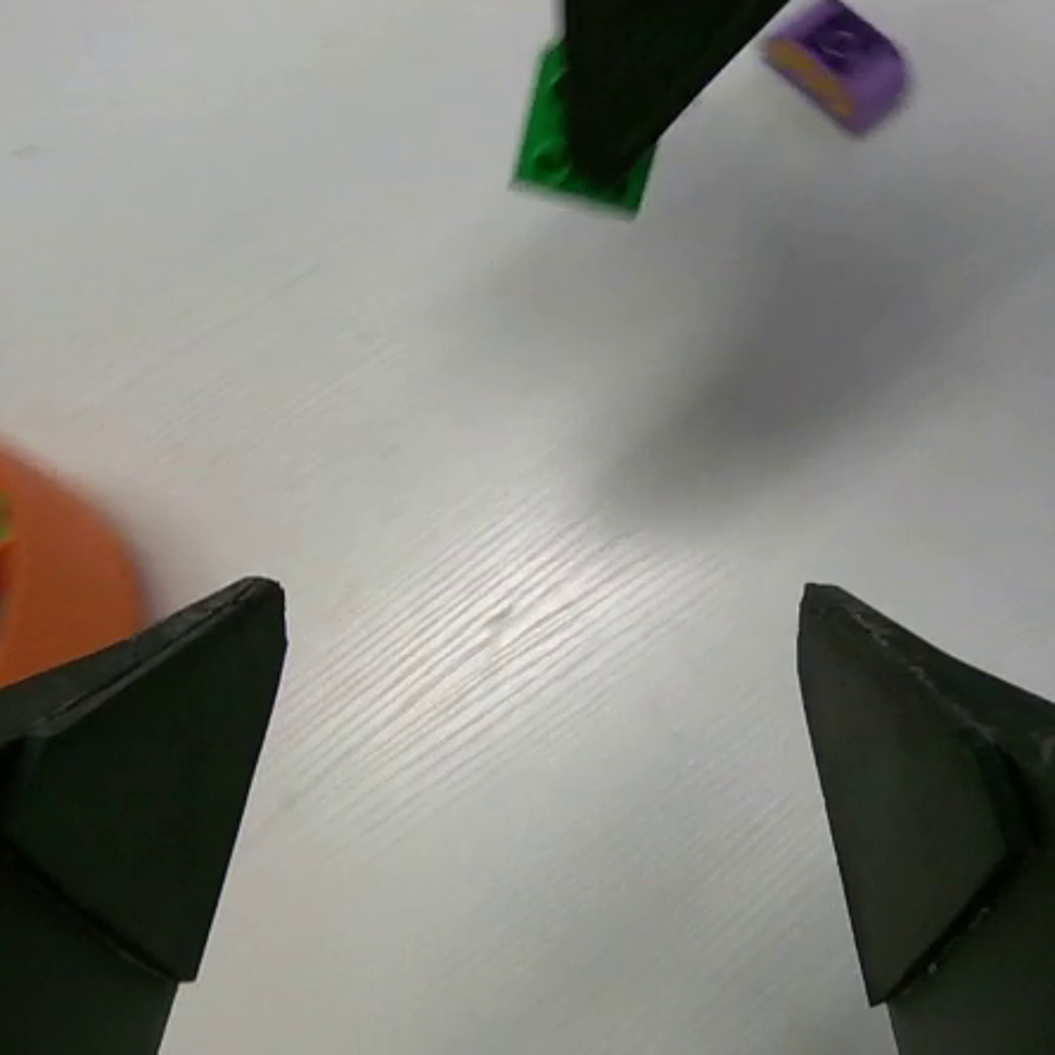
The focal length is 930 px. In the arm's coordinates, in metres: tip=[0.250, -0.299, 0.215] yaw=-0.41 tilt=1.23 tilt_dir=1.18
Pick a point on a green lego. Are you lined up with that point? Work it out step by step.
Green lego: at (544, 167)
Going straight down, the gripper lands at: (582, 727)
Offset right in the picture ≈ -0.003 m
Offset up in the picture ≈ 0.111 m
Picture right, in the arm's axes = (cos(yaw), sin(yaw)) = (cos(-0.41), sin(-0.41)) = (0.917, -0.399)
Picture up, in the arm's axes = (-sin(yaw), cos(yaw)) = (0.399, 0.917)
Move = offset right × picture right + offset up × picture up = -0.003 × (0.917, -0.399) + 0.111 × (0.399, 0.917) = (0.042, 0.103) m
New position = tip + move = (0.250, -0.299) + (0.042, 0.103) = (0.292, -0.196) m
Distance to move = √(0.042² + 0.103²) = 0.111 m
Lined up (within 0.02 m)? 0.111 ≥ 0.02, so no
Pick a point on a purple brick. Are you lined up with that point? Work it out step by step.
Purple brick: at (828, 48)
Going straight down, the gripper lands at: (582, 727)
Offset right in the picture ≈ 0.107 m
Offset up in the picture ≈ 0.281 m
Picture right, in the arm's axes = (cos(yaw), sin(yaw)) = (cos(-0.41), sin(-0.41)) = (0.917, -0.399)
Picture up, in the arm's axes = (-sin(yaw), cos(yaw)) = (0.399, 0.917)
Move = offset right × picture right + offset up × picture up = 0.107 × (0.917, -0.399) + 0.281 × (0.399, 0.917) = (0.210, 0.215) m
New position = tip + move = (0.250, -0.299) + (0.210, 0.215) = (0.460, -0.084) m
Distance to move = √(0.210² + 0.215²) = 0.301 m
Lined up (within 0.02 m)? 0.301 ≥ 0.02, so no
